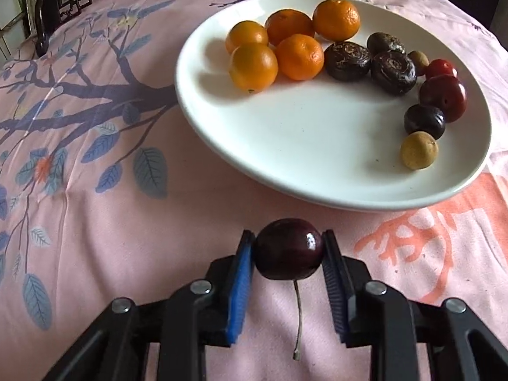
(1) To end up at the dark fruit at (287, 249), should the small tan-brown round fruit at (419, 148) be nudged left or right?
Solution: left
(2) left or right: which way does the small tan-brown round fruit at (419, 148) go to reach the white plate at (322, 140)?
Solution: left
(3) Robot gripper fingers open to 6 centimetres: is the dark fruit at (287, 249) too wide to fit between them?
Solution: no
(4) To place the small tan-brown round fruit at (419, 148) at the dark fruit at (287, 249), would a person move it down or up in the picture?
Solution: down
(5) Compared to the dark fruit at (287, 249), is the white plate at (322, 140) down or up on screen?
Solution: up
